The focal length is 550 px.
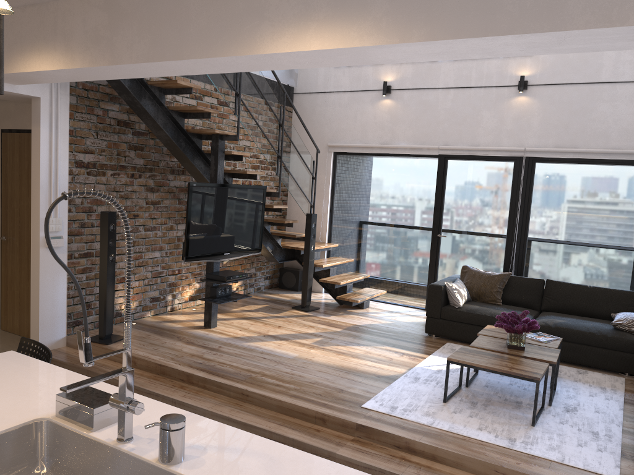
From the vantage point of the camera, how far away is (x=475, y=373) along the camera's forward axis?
4758 mm

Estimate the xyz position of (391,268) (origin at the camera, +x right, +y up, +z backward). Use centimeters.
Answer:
(102, -31, -750)

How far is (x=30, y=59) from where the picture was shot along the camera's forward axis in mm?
3801

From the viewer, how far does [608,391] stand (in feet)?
15.0

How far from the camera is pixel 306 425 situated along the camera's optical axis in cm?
381

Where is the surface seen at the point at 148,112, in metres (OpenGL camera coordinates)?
(-1.54, 1.22, -5.04)

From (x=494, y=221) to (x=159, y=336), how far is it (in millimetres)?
4172

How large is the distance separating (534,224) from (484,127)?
1.32 meters

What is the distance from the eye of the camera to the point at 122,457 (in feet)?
5.67

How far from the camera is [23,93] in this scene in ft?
15.0

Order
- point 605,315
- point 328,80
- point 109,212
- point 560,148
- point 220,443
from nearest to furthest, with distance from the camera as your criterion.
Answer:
point 220,443 → point 109,212 → point 605,315 → point 560,148 → point 328,80

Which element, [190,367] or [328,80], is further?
[328,80]

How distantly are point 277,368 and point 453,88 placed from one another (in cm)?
424

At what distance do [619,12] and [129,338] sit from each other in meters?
2.09

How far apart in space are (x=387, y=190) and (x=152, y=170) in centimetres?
315

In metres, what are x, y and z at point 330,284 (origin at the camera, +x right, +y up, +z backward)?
(0.19, -0.52, -7.40)

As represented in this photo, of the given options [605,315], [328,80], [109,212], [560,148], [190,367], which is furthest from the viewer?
[328,80]

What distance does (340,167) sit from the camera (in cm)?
780

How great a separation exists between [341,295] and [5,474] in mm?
5318

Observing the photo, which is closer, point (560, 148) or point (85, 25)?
point (85, 25)

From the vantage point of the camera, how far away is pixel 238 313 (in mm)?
6445

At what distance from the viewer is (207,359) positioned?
4.76 m

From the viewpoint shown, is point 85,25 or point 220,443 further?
point 85,25
